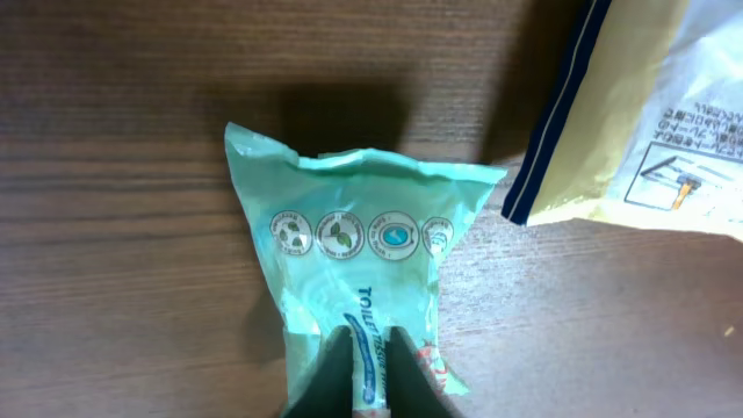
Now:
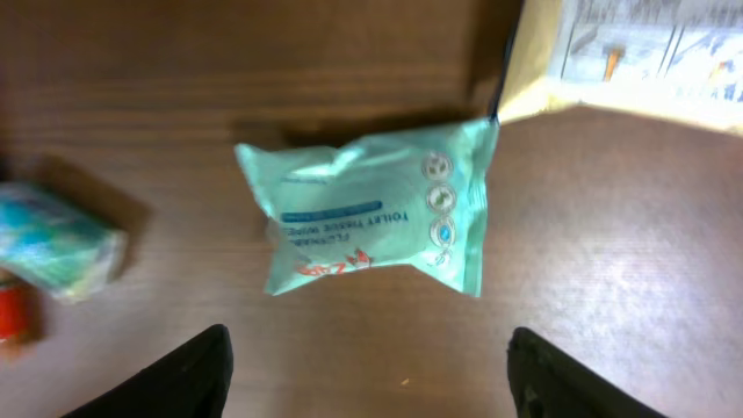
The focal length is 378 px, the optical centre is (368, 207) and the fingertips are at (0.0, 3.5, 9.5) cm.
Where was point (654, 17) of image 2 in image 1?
[738, 152]
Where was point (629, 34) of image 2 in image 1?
[710, 166]
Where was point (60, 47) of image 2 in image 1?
out of view
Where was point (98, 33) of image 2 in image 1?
out of view
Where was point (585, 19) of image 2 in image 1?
[664, 141]
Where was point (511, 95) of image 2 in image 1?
[551, 203]
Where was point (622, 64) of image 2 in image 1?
[694, 196]
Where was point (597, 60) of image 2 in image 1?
[668, 188]
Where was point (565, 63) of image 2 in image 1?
[632, 185]
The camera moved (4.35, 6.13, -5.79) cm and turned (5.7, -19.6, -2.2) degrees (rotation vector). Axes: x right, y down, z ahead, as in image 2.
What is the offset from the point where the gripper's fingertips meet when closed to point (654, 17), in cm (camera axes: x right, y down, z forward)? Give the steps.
Same point in image 1: (738, 152)
Lens distortion: small
Without the rotation = (738, 152) rotated by (-5.7, 19.6, 2.2) degrees = (1137, 195)
Shift in x = 1137 − 654 = 483 px
Pixels from centre = 1137 − 368 = 769 px
Depth = (focal length × move right − pixels from centre × move ahead) ÷ shift = (378 × 4.35 − 769 × (-5.79)) ÷ 483 = (1644.3 − (-4452.51)) ÷ 483 = 6096.81 ÷ 483 = 12.6 cm
Right of the camera ≈ 9.7 cm
Down from the camera ≈ -6.4 cm
Offset = (right, down, depth) − fingertips = (9.7, -6.4, 12.6) − (0.0, 3.5, 9.5) = (9.7, -9.9, 3.1) cm
Between the fingers? no
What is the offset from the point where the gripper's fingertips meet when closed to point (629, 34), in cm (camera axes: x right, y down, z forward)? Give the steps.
Same point in image 1: (710, 166)
Lens distortion: small
Without the rotation = (710, 166) rotated by (-5.7, 19.6, 2.2) degrees = (1068, 216)
Shift in x = 1068 − 629 = 439 px
Pixels from centre = 1068 − 368 = 700 px
Depth = (focal length × move right − pixels from centre × move ahead) ÷ shift = (378 × 4.35 − 700 × (-5.79)) ÷ 439 = (1644.3 − (-4053)) ÷ 439 = 5697.3 ÷ 439 = 13.0 cm
Right of the camera = (x − centre x) × depth ÷ focal length = (629 − 368) × 13.0 ÷ 378 = 9.0 cm
Down from the camera = (y − centre y) × depth ÷ focal length = (34 − 207) × 13.0 ÷ 378 = -5.9 cm
Offset = (right, down, depth) − fingertips = (9.0, -5.9, 13.0) − (0.0, 3.5, 9.5) = (9.0, -9.4, 3.5) cm
Between the fingers? no
